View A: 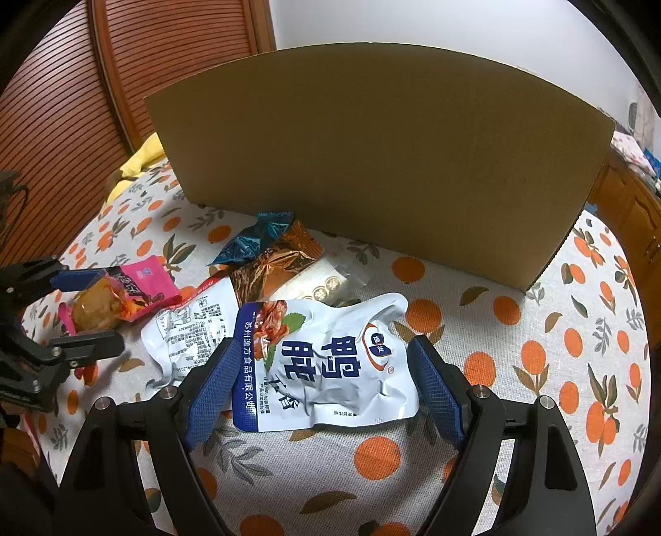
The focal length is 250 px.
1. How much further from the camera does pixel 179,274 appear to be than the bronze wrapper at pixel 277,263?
26 mm
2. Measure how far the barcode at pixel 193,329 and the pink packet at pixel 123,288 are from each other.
76 mm
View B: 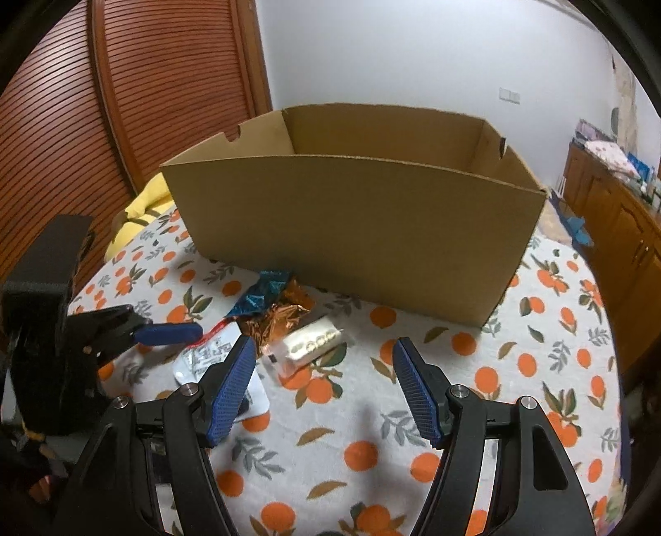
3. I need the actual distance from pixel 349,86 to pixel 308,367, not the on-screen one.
2061 mm
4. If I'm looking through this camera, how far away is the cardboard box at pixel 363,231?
155 mm
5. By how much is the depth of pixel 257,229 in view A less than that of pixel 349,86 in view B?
1405 mm
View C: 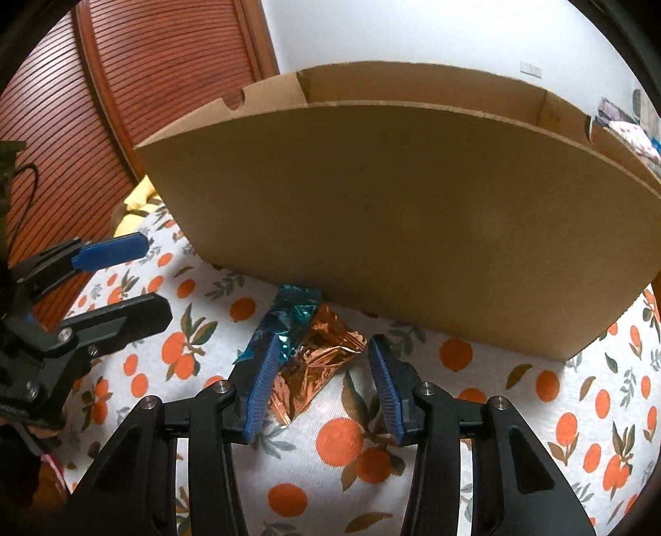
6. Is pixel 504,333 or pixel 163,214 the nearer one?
pixel 504,333
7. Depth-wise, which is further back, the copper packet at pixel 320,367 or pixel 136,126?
pixel 136,126
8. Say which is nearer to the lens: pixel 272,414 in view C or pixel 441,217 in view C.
pixel 441,217 in view C
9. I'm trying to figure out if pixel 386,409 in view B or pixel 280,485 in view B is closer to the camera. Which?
pixel 280,485 in view B
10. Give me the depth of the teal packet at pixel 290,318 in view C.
144 mm
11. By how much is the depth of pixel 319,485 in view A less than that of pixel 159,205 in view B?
492 mm
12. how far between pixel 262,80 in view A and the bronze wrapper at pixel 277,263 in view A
101 mm
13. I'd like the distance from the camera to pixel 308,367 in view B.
171 mm
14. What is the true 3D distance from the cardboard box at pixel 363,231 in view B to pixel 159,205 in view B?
650 mm
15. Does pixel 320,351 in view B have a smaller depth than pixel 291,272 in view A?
no
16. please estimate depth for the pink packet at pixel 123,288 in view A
134 mm
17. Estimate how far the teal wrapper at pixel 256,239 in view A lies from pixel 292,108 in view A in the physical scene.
80 mm
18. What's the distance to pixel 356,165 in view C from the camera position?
76 mm
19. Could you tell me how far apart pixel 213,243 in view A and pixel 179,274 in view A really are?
36 mm
